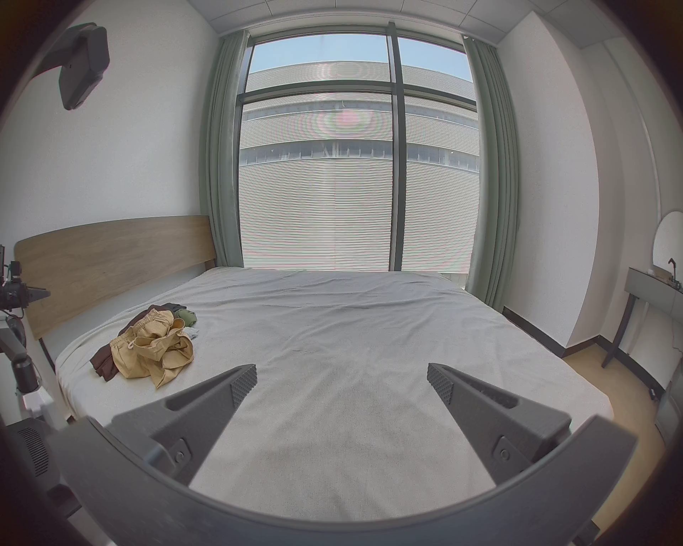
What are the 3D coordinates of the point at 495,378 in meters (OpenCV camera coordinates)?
(0.433, 0.292, 0.377)

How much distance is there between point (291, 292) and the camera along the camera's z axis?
1000mm

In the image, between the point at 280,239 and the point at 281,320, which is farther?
the point at 280,239

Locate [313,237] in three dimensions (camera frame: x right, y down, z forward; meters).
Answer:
(-0.227, -0.302, 1.548)

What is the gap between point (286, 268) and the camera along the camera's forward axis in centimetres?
160.9

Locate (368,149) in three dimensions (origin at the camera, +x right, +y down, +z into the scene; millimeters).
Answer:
(235, -1033, 1361)

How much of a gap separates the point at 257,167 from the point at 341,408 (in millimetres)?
1761

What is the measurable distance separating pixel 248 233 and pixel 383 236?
3.889ft

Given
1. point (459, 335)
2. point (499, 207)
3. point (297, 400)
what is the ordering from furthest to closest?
point (499, 207)
point (459, 335)
point (297, 400)

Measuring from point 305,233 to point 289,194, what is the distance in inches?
14.01

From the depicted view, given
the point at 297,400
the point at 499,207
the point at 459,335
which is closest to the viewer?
the point at 297,400

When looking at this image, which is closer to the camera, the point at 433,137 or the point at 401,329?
the point at 401,329

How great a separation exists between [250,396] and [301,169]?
1565mm

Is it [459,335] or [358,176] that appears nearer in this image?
[459,335]

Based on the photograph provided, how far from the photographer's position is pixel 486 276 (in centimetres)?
133.6

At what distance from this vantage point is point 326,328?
26.18 inches

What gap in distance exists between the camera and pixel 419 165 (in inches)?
50.90

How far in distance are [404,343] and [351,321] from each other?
0.727ft

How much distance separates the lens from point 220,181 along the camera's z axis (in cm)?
125.4

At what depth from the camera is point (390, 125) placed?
1.298m

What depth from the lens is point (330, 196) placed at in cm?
146.4

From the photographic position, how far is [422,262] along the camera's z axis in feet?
4.881

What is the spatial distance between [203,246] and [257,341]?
1234mm
